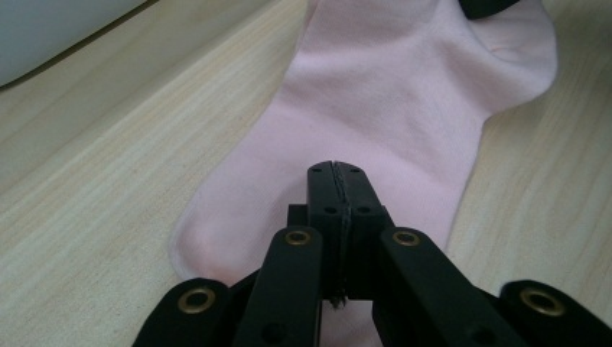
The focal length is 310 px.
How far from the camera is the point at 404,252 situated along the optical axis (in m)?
0.06

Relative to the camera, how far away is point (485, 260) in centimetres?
11.0

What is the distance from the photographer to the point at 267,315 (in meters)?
0.05

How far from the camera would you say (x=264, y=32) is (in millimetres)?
149

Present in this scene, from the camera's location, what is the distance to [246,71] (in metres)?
0.14

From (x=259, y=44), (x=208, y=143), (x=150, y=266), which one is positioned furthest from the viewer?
(x=259, y=44)

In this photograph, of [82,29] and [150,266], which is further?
[82,29]

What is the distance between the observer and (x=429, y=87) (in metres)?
0.12

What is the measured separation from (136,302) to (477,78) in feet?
0.51

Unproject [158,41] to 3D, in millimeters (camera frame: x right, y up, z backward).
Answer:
(-67, 61, -143)

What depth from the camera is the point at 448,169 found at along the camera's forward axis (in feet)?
0.38

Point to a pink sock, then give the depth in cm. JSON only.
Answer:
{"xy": [374, 109], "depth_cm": 11.6}

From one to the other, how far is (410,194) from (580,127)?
0.318 feet

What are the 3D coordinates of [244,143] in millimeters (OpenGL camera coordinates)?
(-23, 11, -123)

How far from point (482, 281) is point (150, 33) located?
0.17m

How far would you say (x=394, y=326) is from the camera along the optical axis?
6.4 cm

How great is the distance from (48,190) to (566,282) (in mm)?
187
